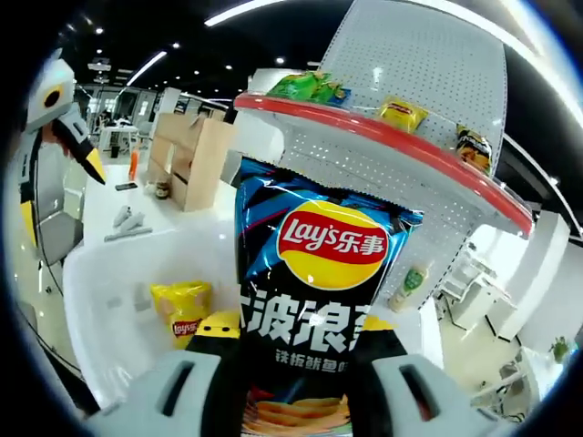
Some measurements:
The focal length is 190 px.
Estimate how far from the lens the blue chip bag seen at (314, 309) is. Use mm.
70 millimeters
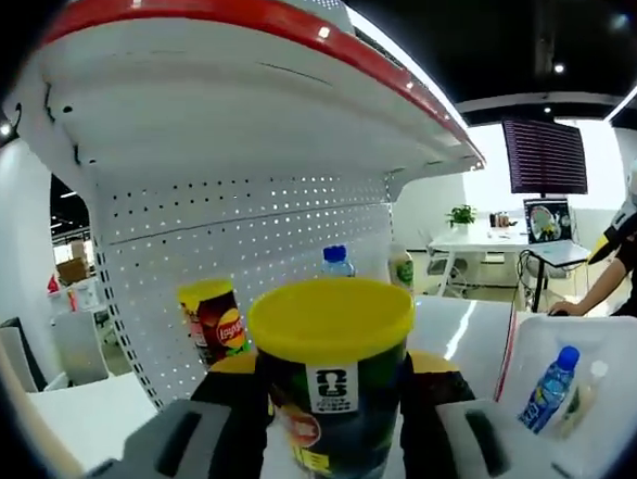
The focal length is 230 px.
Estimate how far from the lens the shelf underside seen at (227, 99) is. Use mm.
119 millimeters
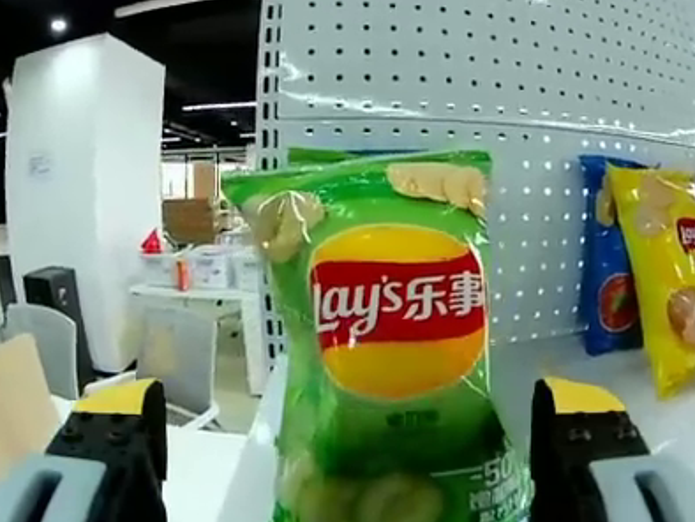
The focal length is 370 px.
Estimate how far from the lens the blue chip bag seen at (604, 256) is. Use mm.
286 millimeters
